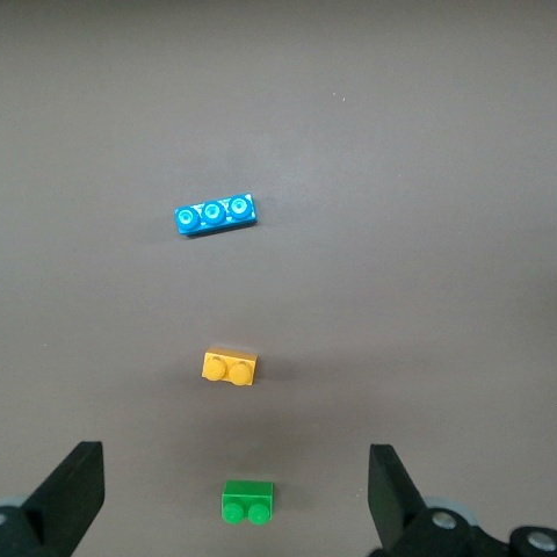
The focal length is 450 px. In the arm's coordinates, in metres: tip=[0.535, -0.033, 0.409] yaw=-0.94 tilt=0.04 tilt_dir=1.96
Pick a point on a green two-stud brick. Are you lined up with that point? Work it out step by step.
Green two-stud brick: at (246, 499)
Where the gripper would land: (273, 306)
Gap right in the image ≈ -0.036 m
Gap up in the image ≈ -0.235 m
Image right, in the arm's axes = (cos(yaw), sin(yaw)) = (cos(-0.94), sin(-0.94)) = (0.590, -0.808)
Image up, in the arm's axes = (-sin(yaw), cos(yaw)) = (0.808, 0.590)
Move = gap right × image right + gap up × image up = -0.036 × (0.590, -0.808) + (-0.235) × (0.808, 0.590) = (-0.211, -0.110) m
Goal = tip + move = (0.535, -0.033) + (-0.211, -0.110) = (0.324, -0.143) m
Length of the move = √((-0.211)² + (-0.110)²) = 0.238 m
Lined up (within 0.02 m)? 0.238 ≥ 0.02, so no
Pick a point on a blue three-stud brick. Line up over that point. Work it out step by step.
Blue three-stud brick: at (233, 211)
Where the gripper would land: (273, 306)
Gap right in the image ≈ -0.044 m
Gap up in the image ≈ 0.118 m
Image right, in the arm's axes = (cos(yaw), sin(yaw)) = (cos(-0.94), sin(-0.94)) = (0.590, -0.808)
Image up, in the arm's axes = (-sin(yaw), cos(yaw)) = (0.808, 0.590)
Move = gap right × image right + gap up × image up = -0.044 × (0.590, -0.808) + 0.118 × (0.808, 0.590) = (0.069, 0.105) m
Goal = tip + move = (0.535, -0.033) + (0.069, 0.105) = (0.604, 0.072) m
Length of the move = √(0.069² + 0.105²) = 0.126 m
Lined up to begin with (within 0.02 m)? 0.126 ≥ 0.02, so no
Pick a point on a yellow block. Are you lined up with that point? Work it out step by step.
Yellow block: at (231, 366)
Where the gripper would land: (273, 306)
Gap right in the image ≈ -0.050 m
Gap up in the image ≈ -0.067 m
Image right, in the arm's axes = (cos(yaw), sin(yaw)) = (cos(-0.94), sin(-0.94)) = (0.590, -0.808)
Image up, in the arm's axes = (-sin(yaw), cos(yaw)) = (0.808, 0.590)
Move = gap right × image right + gap up × image up = -0.050 × (0.590, -0.808) + (-0.067) × (0.808, 0.590) = (-0.084, 0.001) m
Goal = tip + move = (0.535, -0.033) + (-0.084, 0.001) = (0.451, -0.032) m
Length of the move = √((-0.084)² + 0.001²) = 0.084 m
Lined up (within 0.02 m)? 0.084 ≥ 0.02, so no
